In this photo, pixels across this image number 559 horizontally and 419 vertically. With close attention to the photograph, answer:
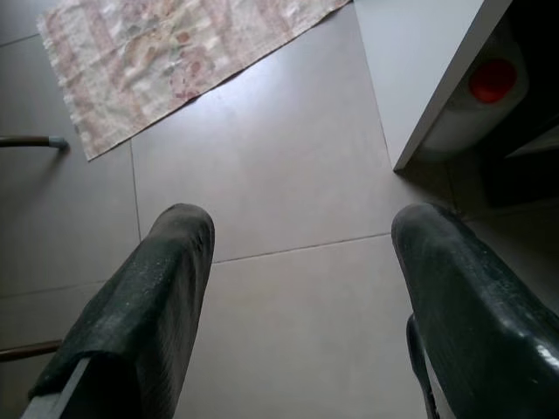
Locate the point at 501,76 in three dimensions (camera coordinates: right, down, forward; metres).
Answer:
(0.220, -0.133, 0.354)

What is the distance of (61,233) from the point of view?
0.772m

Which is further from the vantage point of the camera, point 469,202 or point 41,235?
point 41,235

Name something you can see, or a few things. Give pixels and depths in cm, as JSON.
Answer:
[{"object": "patterned mat", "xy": [166, 52], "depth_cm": 73.1}]

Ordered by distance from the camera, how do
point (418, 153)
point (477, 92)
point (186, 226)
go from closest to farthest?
point (186, 226) → point (477, 92) → point (418, 153)

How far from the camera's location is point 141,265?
0.066 m

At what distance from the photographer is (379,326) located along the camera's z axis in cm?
58.5

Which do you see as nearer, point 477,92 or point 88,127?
point 477,92

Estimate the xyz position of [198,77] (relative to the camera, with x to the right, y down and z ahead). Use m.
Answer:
(-0.170, -0.263, 0.711)

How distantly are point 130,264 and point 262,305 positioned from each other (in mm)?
587

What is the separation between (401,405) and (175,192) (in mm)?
549

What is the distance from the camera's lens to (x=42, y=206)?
2.574 feet

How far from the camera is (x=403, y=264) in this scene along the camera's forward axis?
0.323ft

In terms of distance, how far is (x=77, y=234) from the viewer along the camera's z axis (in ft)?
2.491

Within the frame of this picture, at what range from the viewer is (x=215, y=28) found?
2.344 feet

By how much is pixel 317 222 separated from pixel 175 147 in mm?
324

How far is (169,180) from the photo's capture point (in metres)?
0.703

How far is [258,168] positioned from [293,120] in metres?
0.111
